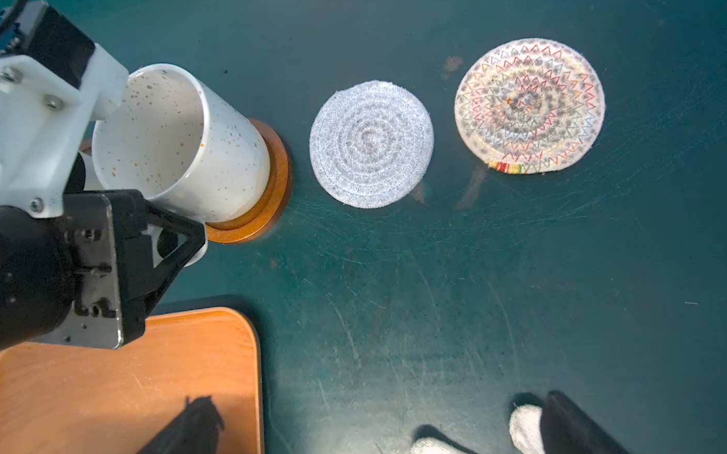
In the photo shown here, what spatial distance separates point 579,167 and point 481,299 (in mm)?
116

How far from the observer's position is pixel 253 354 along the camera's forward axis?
11.39 inches

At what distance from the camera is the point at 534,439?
226 mm

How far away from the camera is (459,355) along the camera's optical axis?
0.25m

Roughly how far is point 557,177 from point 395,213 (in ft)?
0.41

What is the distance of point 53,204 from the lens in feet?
0.52

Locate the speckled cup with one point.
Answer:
(193,154)

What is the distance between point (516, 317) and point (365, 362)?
0.377ft

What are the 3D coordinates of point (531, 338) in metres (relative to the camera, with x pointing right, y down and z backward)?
(0.118, 0.072, -0.243)

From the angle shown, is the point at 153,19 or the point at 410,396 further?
the point at 153,19

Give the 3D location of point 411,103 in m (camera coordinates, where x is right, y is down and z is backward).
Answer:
(0.041, -0.097, -0.288)

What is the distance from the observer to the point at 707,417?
21.2cm

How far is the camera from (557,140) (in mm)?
256

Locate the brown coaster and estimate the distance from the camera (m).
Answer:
(271, 201), 0.302 m

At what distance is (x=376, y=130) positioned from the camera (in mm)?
292

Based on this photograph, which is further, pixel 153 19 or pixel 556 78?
pixel 153 19

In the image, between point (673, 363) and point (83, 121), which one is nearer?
point (83, 121)

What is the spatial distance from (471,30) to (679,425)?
0.30 metres

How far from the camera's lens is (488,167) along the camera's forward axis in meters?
0.27
